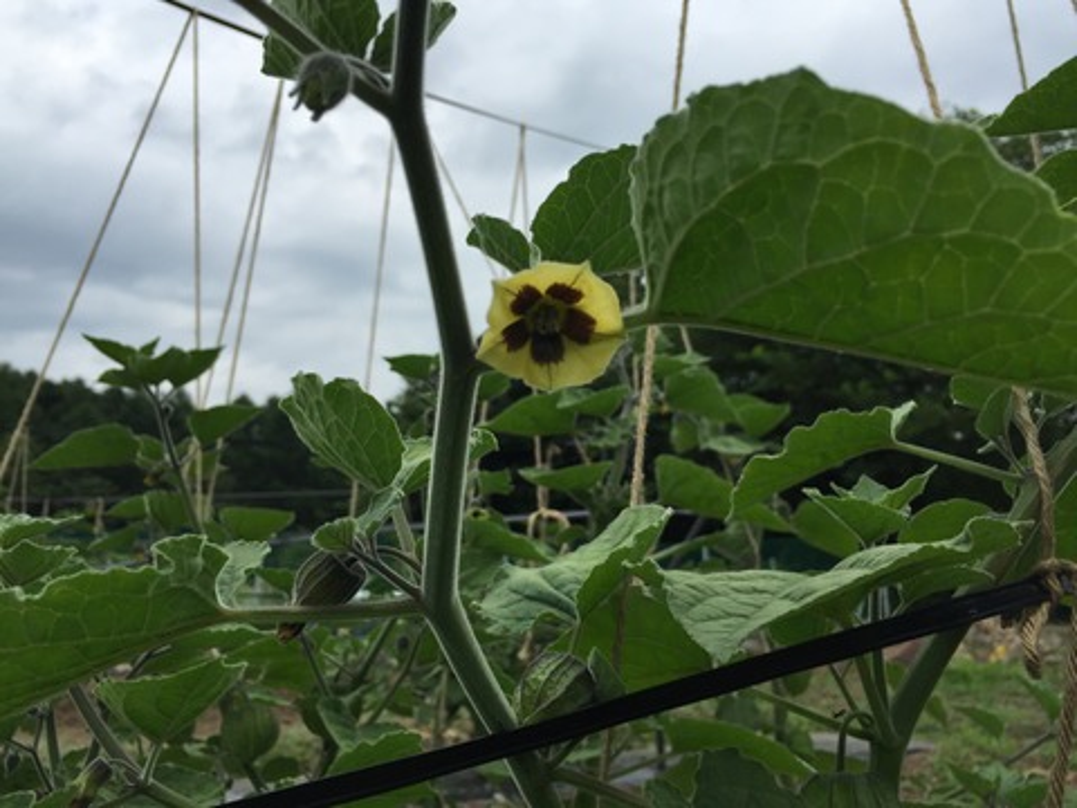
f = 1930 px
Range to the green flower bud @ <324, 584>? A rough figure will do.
roughly 28 cm
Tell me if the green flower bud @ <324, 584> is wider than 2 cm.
nope
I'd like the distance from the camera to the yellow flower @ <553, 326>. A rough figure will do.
roughly 26 cm
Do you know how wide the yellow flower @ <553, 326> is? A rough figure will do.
roughly 2 cm
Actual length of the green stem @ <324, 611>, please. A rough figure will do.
roughly 3 cm
